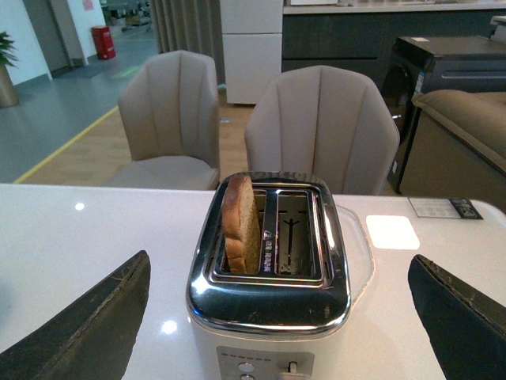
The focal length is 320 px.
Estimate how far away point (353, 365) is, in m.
0.411
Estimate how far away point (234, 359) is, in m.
0.282
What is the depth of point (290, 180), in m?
0.424
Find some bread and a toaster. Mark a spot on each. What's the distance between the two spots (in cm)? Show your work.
Bread: pixel (239, 214), depth ≈ 32.3 cm
Toaster: pixel (271, 324), depth ≈ 25.9 cm
Gap in the image plane ≈ 9.1 cm
Depth gap = 32.3 - 25.9 = 6.4 cm
Straight-line distance = √(gap in the image plane² + depth gap²) = √(9.1² + 6.4²) = 11.1 cm
